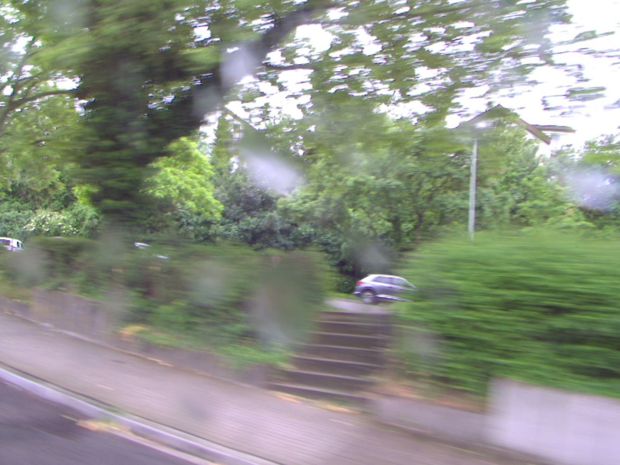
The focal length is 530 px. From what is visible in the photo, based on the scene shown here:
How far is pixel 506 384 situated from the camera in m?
5.82

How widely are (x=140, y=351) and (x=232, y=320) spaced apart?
1.73 m

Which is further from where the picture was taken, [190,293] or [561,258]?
[190,293]

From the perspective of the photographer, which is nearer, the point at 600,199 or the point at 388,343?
the point at 388,343

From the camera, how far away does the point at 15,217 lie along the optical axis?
48413 mm

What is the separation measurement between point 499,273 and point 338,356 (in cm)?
245

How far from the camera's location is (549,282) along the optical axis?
5.95 m

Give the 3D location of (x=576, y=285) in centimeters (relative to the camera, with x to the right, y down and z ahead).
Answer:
(271, 54, 589)

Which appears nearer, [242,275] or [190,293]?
[190,293]

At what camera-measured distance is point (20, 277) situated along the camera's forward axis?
11.9 m

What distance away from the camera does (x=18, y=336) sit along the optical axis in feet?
26.8

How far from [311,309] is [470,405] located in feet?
11.8

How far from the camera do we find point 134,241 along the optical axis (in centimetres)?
1013

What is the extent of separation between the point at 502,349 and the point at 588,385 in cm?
84

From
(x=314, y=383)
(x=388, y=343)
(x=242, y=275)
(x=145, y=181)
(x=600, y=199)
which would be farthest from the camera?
(x=600, y=199)

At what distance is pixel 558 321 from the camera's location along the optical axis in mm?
5907

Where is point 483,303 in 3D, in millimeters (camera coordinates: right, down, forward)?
(1859, 759, 6068)

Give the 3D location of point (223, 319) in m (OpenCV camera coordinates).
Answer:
(-1.26, 1.20, 7.52)

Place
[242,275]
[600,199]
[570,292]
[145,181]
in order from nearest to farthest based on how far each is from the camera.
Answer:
1. [570,292]
2. [242,275]
3. [145,181]
4. [600,199]

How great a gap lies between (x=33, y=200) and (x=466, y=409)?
56.9 metres

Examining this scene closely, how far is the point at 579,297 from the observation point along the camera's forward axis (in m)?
5.81

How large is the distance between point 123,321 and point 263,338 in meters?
2.53

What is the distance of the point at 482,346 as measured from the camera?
6204mm
